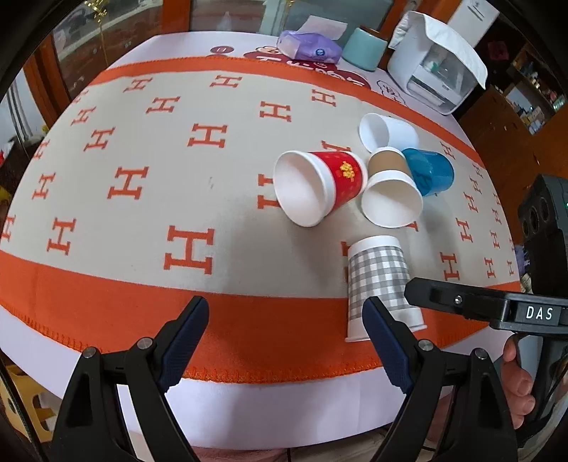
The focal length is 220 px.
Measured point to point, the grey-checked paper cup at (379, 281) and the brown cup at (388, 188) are 4 inches apart.
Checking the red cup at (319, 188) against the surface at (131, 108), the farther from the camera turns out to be the surface at (131, 108).
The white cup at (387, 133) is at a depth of 10 inches.
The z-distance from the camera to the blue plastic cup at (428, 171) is 9 inches.
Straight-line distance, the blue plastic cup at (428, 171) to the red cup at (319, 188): 7 inches.
